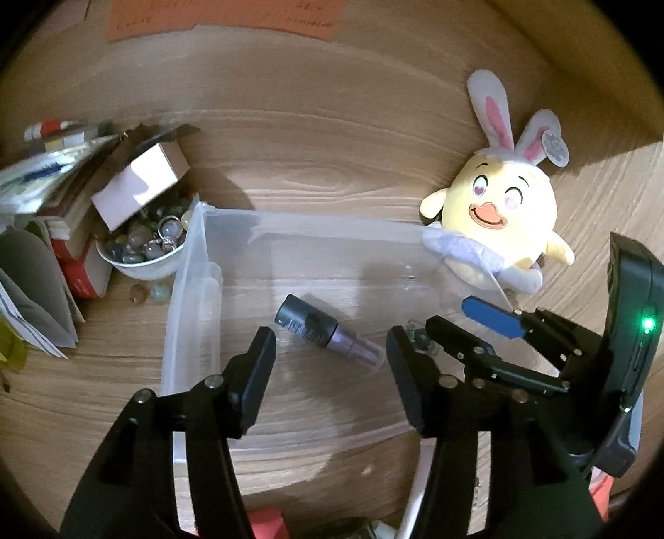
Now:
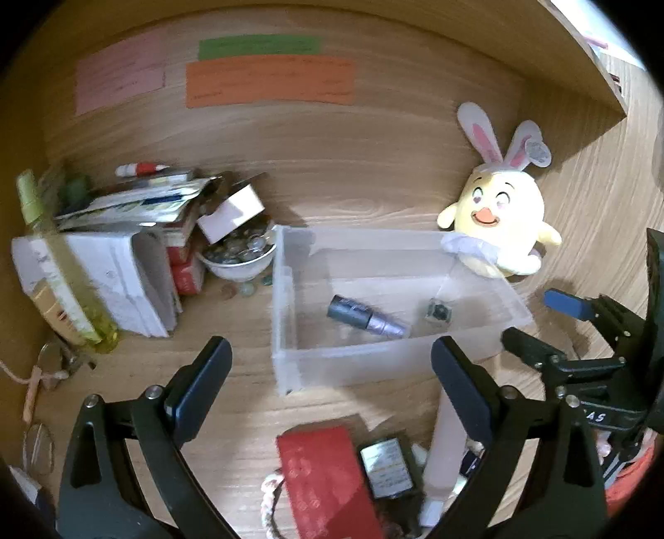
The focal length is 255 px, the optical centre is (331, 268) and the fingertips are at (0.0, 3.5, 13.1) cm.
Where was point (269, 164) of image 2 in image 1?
[204, 114]
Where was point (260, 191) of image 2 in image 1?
[187, 152]
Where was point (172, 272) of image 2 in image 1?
[62, 271]
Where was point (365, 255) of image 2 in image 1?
[327, 249]
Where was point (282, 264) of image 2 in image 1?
[203, 261]
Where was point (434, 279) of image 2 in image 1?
[411, 286]
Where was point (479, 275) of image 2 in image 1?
[468, 283]
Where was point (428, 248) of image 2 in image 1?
[404, 240]
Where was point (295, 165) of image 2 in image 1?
[240, 117]
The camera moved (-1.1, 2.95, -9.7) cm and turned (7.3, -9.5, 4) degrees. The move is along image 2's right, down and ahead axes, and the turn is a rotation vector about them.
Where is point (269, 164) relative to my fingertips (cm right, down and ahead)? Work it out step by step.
Match in image 1: (204, 114)
Lens distortion: too large to triangulate
Depth by eye ≈ 30.7 cm
Right of the camera ≈ -8.1 cm
Down from the camera ≈ -13.5 cm
Offset = (right, down, depth) − fingertips = (-8.1, -13.5, 30.7) − (0.0, 3.5, 13.1) = (-8.1, -17.0, 17.6) cm
Between the fingers? no
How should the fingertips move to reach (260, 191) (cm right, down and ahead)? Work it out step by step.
Match in image 1: (187, 152)
Lens distortion: too large to triangulate
Depth by eye ≈ 32.7 cm
Right of the camera ≈ -9.6 cm
Down from the camera ≈ -10.4 cm
Offset = (right, down, depth) − fingertips = (-9.6, -10.4, 32.7) − (0.0, 3.5, 13.1) = (-9.6, -13.9, 19.6) cm
Between the fingers? no
